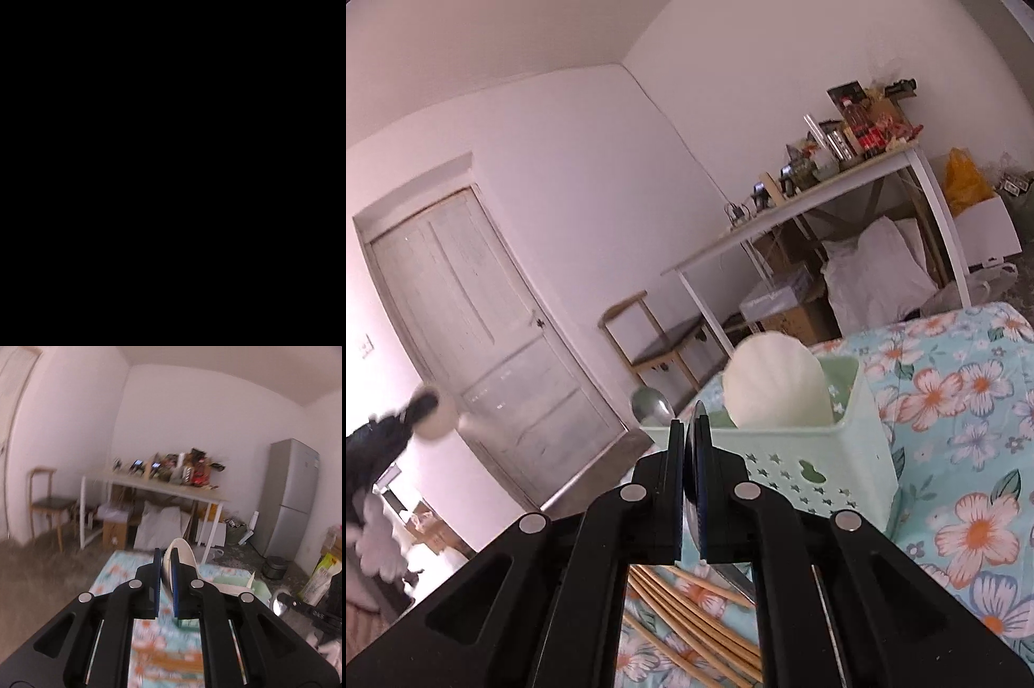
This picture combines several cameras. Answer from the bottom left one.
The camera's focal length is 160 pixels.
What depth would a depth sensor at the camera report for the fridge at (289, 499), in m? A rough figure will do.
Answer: 1.6 m
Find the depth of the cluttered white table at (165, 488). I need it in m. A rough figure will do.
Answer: 1.1 m
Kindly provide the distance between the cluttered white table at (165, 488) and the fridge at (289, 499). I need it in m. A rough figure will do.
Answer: 1.6 m
